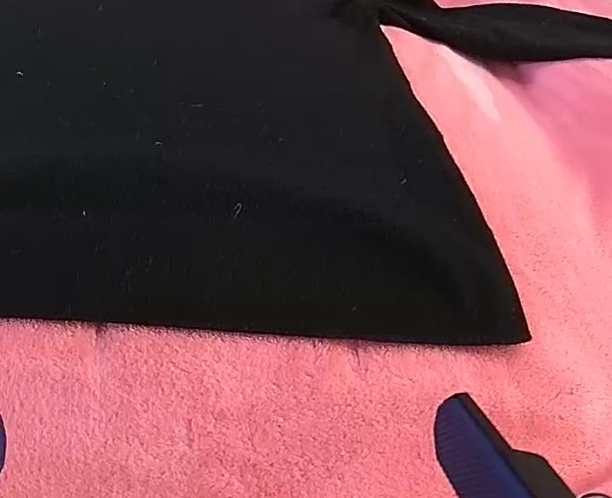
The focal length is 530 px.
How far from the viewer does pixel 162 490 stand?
17.0 cm

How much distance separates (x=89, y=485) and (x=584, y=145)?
16.83 inches

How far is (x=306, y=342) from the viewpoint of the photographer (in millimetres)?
217

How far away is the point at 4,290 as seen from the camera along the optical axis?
0.651 feet

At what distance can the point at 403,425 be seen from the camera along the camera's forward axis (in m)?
0.204

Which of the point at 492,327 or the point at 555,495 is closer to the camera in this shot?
the point at 555,495

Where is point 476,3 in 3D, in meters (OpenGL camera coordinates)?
(0.207, 0.278, -0.540)

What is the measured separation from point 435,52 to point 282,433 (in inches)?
14.60

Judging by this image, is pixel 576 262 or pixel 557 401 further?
pixel 576 262

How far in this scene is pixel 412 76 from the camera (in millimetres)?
393

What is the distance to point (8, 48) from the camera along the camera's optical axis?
31.5 cm

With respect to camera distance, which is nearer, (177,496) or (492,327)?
(177,496)

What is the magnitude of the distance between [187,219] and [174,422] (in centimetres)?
9.1

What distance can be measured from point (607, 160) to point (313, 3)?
281mm

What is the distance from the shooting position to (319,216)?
0.794 feet

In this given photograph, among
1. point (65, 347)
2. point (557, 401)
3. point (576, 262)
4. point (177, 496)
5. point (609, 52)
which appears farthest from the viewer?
point (609, 52)

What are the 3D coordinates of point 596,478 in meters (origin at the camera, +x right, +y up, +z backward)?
(0.142, -0.105, -0.204)

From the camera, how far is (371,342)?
0.737 ft

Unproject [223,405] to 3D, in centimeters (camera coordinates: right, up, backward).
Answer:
(-3.1, -6.0, -19.4)

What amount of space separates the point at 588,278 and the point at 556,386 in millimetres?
90

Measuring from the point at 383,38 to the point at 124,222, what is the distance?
0.879ft

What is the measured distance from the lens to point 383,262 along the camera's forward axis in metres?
0.237

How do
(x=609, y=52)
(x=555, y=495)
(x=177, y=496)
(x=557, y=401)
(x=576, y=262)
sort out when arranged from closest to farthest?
1. (x=555, y=495)
2. (x=177, y=496)
3. (x=557, y=401)
4. (x=576, y=262)
5. (x=609, y=52)
